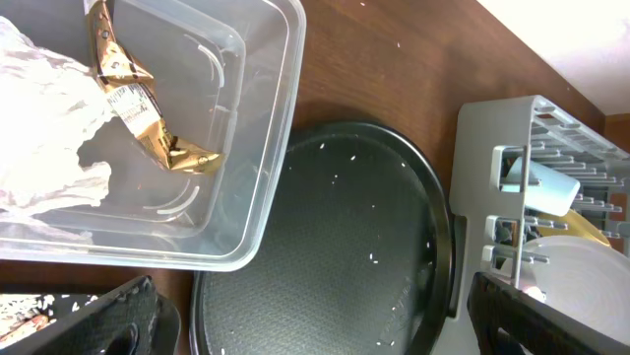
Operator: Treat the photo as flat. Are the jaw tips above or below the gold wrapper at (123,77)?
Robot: below
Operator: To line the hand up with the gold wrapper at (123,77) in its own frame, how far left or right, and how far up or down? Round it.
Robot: left by 13 cm, up by 4 cm
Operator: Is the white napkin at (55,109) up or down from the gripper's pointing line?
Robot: up
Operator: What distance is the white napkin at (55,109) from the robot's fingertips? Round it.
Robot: 21 cm
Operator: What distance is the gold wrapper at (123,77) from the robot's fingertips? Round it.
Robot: 20 cm
